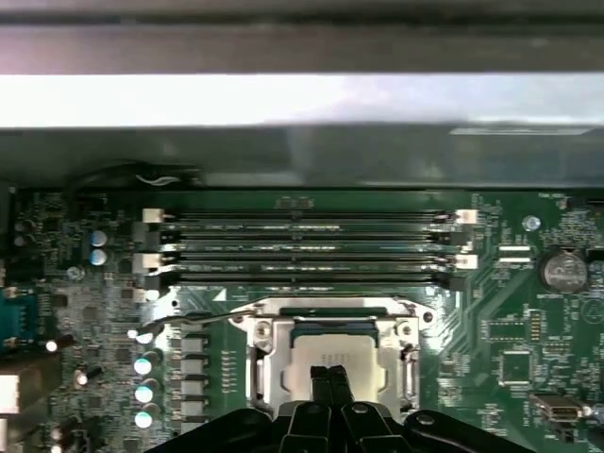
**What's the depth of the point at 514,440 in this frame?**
187 mm

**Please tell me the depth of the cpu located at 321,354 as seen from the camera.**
178 mm

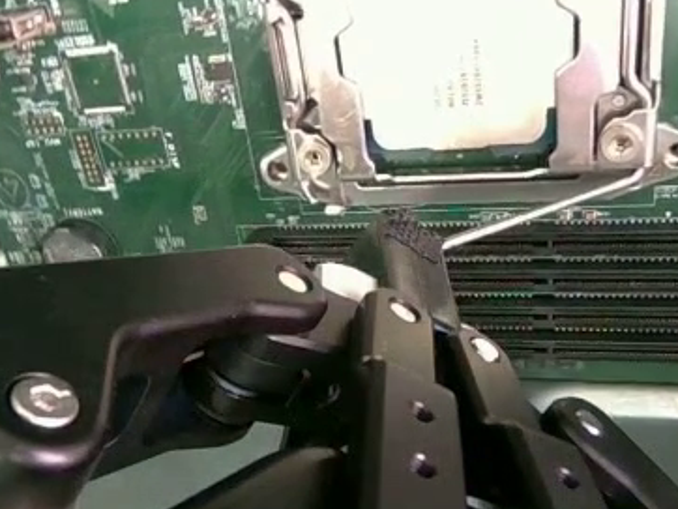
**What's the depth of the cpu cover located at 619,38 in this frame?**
152 mm

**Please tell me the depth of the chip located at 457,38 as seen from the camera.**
157 mm

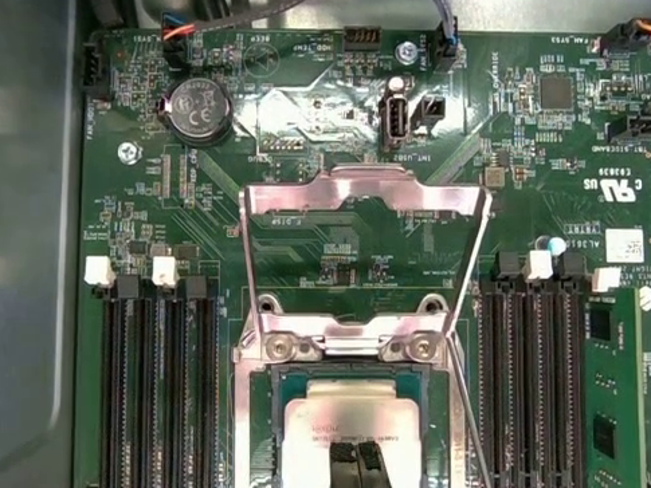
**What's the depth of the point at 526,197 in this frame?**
182 mm

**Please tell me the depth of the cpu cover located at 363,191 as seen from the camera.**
126 mm

